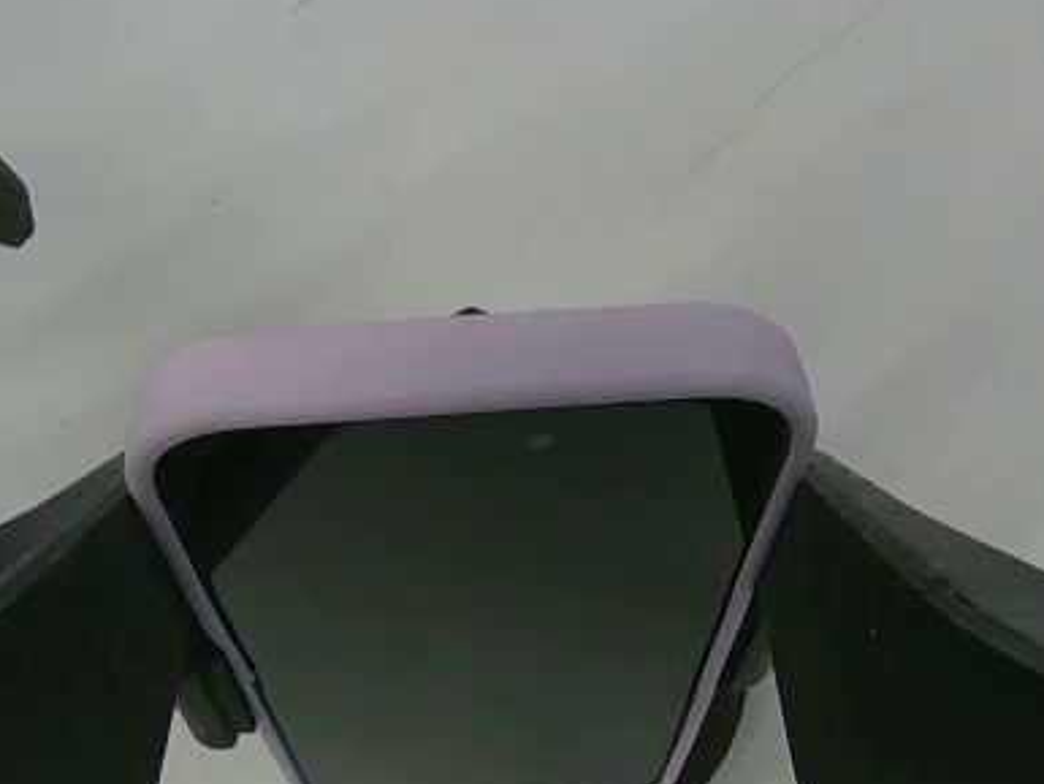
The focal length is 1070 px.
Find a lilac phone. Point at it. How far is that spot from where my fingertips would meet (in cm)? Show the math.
Where the fingertips would meet: at (475, 453), depth ≈ 14.9 cm
Lilac phone: at (462, 543), depth ≈ 12.4 cm
Forward = object depth - fingertip depth = 12.4 - 14.9 = -2.5 cm
Right of the fingertips ≈ -0.1 cm
Down from the fingertips ≈ 0.8 cm
Straight-line distance = √(forward² + right² + down²) = √((-2.5)² + (-0.1)² + 0.8²) = 2.6 cm
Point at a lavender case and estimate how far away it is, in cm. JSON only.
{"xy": [679, 351], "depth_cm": 10.4}
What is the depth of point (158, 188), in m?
0.453
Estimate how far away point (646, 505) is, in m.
0.120
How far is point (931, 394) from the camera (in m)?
0.364
